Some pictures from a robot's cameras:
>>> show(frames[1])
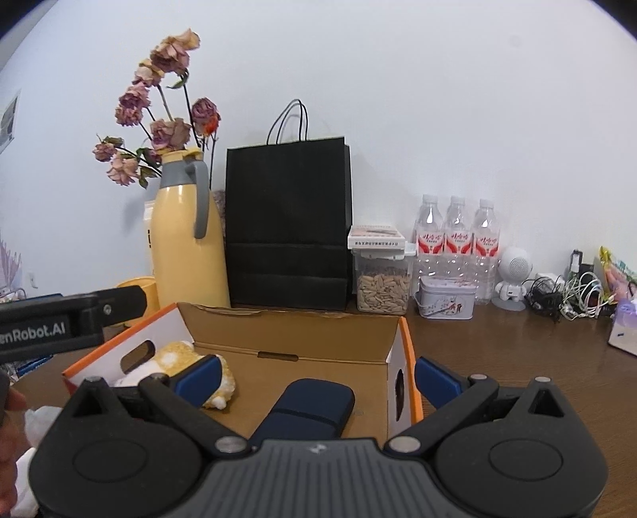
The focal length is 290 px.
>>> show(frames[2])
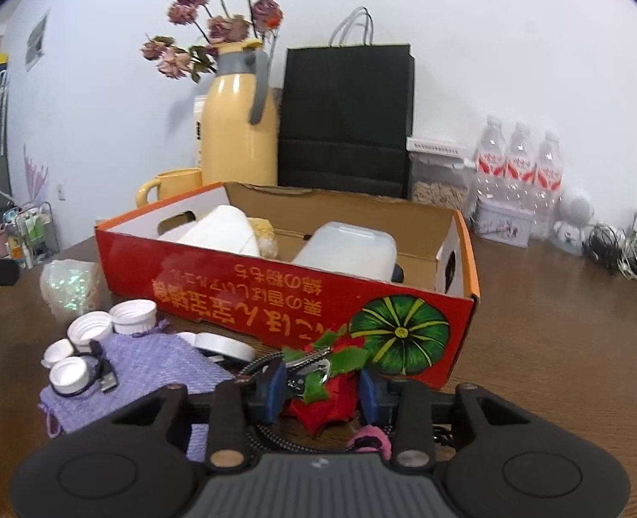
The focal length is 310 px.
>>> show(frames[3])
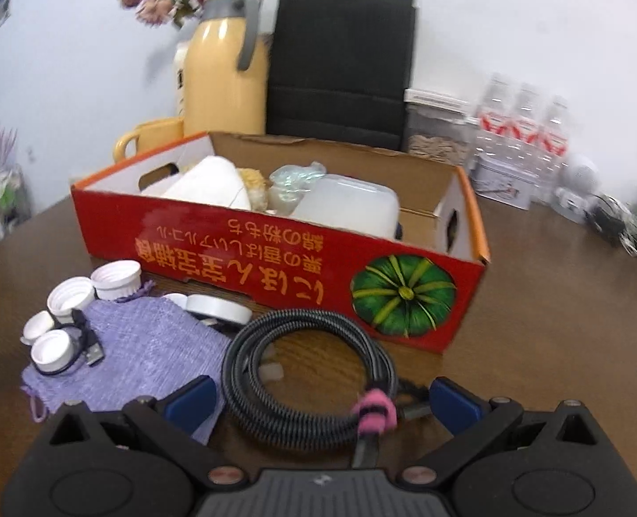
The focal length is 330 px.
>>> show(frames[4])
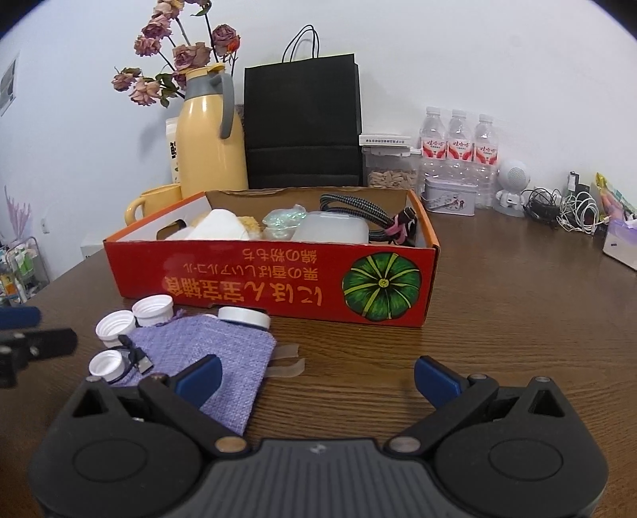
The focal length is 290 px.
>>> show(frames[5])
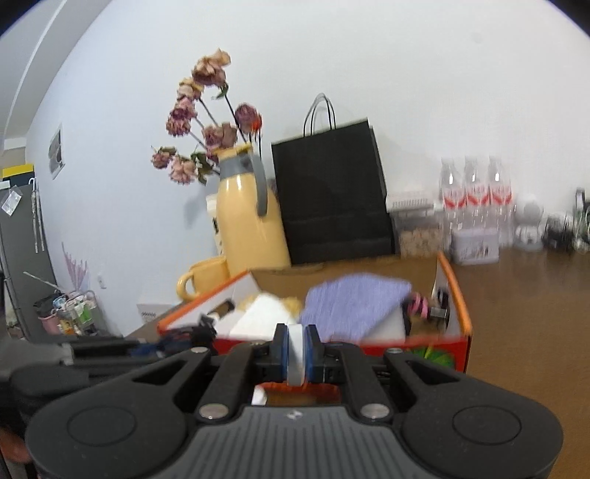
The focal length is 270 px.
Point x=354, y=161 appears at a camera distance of fifty-five centimetres.
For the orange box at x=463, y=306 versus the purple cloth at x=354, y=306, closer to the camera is the orange box.
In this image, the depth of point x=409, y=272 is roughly thirty-eight centimetres.
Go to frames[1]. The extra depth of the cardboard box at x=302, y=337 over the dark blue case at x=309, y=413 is thirteen centimetres.
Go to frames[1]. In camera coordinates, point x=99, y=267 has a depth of eighty-five centimetres.
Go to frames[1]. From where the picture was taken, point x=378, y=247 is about forty-eight centimetres away.
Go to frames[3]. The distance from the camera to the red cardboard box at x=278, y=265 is twenty centimetres.
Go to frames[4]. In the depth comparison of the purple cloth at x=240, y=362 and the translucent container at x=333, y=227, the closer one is the purple cloth.
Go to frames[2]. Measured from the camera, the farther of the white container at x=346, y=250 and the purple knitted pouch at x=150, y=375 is the white container.
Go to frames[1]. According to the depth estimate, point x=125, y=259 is eighty-one centimetres from the camera.
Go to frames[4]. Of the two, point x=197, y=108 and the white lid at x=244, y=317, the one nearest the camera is the white lid at x=244, y=317.
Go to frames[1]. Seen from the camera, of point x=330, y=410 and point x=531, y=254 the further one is point x=531, y=254.
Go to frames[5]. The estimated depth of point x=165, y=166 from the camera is seventy-one centimetres.
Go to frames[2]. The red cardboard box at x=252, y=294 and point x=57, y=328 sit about twenty-one centimetres from each other.
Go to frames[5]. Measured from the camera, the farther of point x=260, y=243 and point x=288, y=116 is point x=288, y=116.
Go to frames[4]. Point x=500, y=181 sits fifty-six centimetres from the camera.
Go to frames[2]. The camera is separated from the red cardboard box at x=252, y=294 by twenty centimetres.
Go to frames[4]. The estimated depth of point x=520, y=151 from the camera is fifty-four centimetres.
